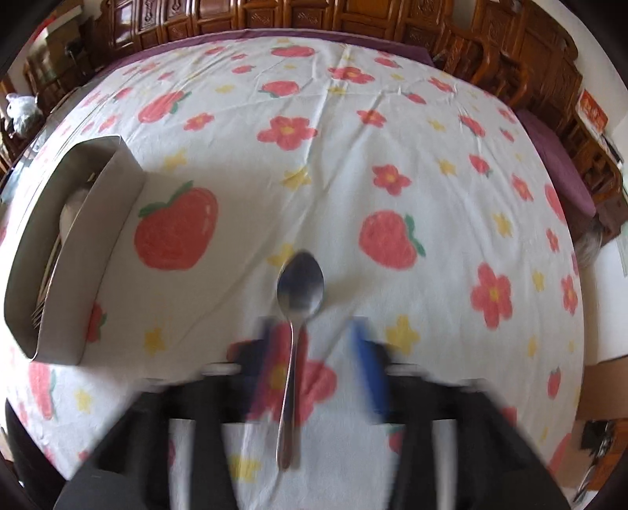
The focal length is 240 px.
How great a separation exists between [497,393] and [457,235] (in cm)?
14.1

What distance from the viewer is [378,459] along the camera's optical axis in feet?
0.39

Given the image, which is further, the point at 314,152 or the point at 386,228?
the point at 314,152

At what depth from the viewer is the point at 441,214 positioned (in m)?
0.19

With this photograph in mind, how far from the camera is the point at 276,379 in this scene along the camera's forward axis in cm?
13.7

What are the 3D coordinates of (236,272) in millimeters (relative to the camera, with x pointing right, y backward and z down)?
(-52, -159, 6)

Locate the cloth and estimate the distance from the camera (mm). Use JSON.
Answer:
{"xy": [353, 157], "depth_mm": 203}

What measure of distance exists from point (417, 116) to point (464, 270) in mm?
205

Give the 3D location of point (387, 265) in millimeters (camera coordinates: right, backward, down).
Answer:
(53, -167, 1)

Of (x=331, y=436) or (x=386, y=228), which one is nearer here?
(x=331, y=436)

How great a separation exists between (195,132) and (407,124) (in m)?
0.24

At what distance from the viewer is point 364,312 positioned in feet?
0.51

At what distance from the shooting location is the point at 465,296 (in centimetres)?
16.2

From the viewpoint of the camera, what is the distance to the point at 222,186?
7.25 inches

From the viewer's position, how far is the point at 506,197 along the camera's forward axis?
207 mm

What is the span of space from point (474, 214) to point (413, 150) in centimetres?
9.0

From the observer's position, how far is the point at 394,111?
24.0 cm

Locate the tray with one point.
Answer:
(98, 243)

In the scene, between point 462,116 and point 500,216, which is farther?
point 462,116
